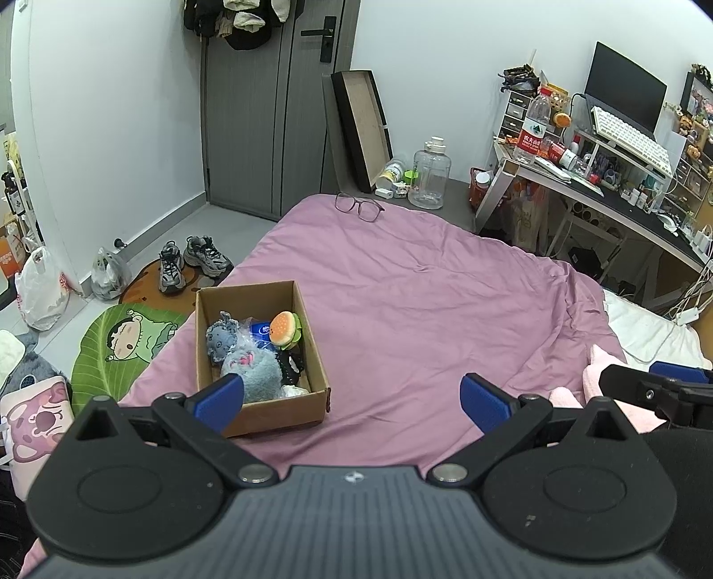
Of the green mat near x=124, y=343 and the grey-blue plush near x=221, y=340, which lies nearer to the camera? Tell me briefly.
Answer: I'd say the grey-blue plush.
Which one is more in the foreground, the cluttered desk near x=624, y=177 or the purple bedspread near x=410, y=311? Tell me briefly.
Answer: The purple bedspread is closer to the camera.
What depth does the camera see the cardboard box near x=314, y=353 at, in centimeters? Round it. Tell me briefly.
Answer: The camera is 40 cm from the cardboard box near x=314, y=353.
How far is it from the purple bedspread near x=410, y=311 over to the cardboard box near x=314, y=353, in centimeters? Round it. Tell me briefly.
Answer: About 24 cm apart.
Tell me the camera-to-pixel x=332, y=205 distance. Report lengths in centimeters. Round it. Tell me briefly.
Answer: Close to 83 cm.
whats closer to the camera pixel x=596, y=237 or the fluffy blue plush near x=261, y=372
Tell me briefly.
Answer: The nearer one is the fluffy blue plush near x=261, y=372.
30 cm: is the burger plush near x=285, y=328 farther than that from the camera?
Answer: yes
